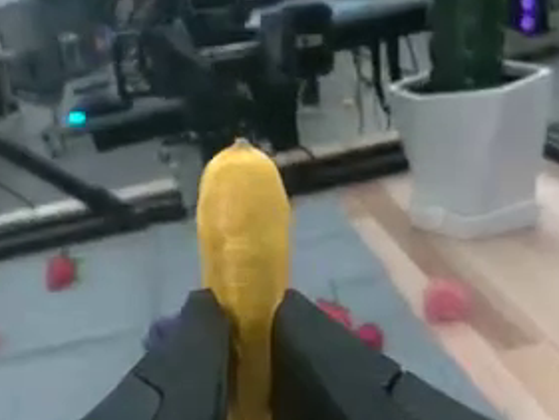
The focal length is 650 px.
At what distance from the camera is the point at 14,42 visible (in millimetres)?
4388

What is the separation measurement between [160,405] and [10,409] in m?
0.483

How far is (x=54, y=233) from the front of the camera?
783mm

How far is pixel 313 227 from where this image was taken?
2.341ft

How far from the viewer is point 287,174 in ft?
2.774

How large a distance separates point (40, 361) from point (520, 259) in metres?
0.425

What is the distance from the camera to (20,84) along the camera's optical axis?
4484 millimetres

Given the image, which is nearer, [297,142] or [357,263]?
[357,263]

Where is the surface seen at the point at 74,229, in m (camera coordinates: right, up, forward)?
(-0.258, -0.025, 0.785)

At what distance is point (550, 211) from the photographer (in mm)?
668

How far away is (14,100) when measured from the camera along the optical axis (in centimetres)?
453.6

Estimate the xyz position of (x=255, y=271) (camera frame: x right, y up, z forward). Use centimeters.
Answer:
(-0.4, -0.9, 9.8)

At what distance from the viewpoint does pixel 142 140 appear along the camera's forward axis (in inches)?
44.85

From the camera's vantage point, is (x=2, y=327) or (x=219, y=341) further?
(x=2, y=327)

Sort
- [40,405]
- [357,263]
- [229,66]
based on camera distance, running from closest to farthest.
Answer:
1. [40,405]
2. [229,66]
3. [357,263]

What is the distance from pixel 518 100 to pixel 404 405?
1.863ft

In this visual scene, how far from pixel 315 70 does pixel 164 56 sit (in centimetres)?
12.9
